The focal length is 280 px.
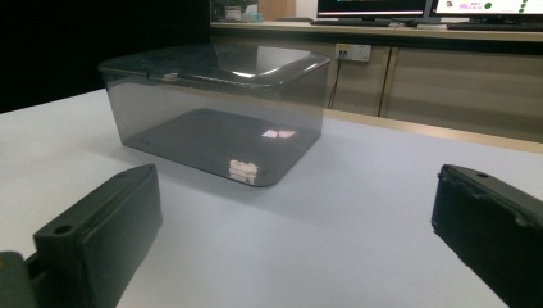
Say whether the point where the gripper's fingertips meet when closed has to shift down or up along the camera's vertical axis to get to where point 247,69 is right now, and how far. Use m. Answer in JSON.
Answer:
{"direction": "up", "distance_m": 0.083}

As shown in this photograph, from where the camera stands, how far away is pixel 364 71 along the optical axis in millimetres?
1416

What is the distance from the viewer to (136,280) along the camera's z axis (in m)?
0.181

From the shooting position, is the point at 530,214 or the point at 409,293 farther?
the point at 409,293

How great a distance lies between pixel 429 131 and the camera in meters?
0.427

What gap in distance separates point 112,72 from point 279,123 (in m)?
0.200

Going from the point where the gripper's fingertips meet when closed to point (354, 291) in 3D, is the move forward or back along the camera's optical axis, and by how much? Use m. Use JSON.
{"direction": "forward", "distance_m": 0.060}

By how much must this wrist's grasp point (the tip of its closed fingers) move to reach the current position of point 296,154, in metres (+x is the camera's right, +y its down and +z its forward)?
(0.019, -0.005, 0.195)

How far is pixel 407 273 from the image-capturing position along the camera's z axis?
18.3 centimetres

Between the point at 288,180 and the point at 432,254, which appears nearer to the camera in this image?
the point at 432,254

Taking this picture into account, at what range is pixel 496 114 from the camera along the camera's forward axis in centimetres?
126.2

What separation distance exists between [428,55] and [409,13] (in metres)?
0.383

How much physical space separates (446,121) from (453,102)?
3.94 inches

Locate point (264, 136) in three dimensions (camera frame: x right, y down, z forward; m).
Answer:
(-0.006, -0.015, 0.248)

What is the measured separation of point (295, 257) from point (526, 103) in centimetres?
150.4

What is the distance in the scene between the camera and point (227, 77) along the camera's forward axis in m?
0.238

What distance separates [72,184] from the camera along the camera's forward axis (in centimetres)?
27.8

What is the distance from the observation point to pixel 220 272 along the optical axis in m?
0.186

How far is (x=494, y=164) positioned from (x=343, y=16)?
162.7 centimetres

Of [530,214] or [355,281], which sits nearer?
[530,214]

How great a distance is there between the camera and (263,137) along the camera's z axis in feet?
0.815

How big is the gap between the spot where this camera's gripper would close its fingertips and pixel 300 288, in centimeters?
10.1

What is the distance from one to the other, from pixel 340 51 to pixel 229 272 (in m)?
1.402

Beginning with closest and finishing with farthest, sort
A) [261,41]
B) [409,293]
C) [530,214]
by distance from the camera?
[530,214], [409,293], [261,41]

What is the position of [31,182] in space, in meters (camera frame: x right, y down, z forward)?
(-0.244, 0.030, 0.281)

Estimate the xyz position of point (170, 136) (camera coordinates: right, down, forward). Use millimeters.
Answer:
(-107, -18, 299)

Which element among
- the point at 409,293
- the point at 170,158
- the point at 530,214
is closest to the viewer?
the point at 530,214
